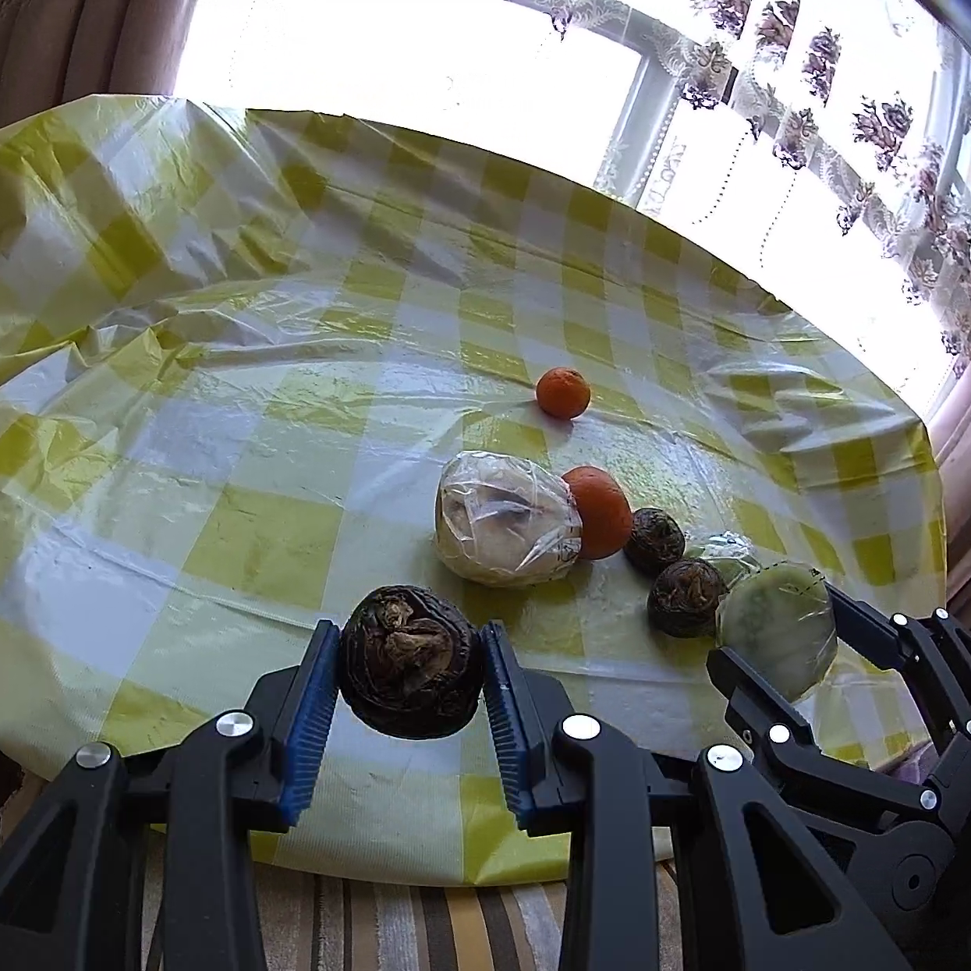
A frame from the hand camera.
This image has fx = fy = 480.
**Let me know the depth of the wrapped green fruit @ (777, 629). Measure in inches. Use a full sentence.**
Measured from the camera, the wrapped green fruit @ (777, 629) is 5.6 in away.

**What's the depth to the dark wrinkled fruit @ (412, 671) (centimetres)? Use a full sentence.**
The distance between the lens and the dark wrinkled fruit @ (412, 671) is 10.3 cm.

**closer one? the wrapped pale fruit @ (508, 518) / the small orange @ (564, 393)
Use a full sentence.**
Between the wrapped pale fruit @ (508, 518) and the small orange @ (564, 393), the one more in the foreground is the wrapped pale fruit.

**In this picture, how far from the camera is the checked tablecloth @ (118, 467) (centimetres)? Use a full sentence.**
The z-distance from the camera to the checked tablecloth @ (118, 467) is 19.3 cm.

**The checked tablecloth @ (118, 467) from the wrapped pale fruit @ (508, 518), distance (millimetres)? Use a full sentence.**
The direct distance between the checked tablecloth @ (118, 467) and the wrapped pale fruit @ (508, 518) works out to 178 mm.

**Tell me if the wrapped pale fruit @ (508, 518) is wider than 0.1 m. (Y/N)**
N

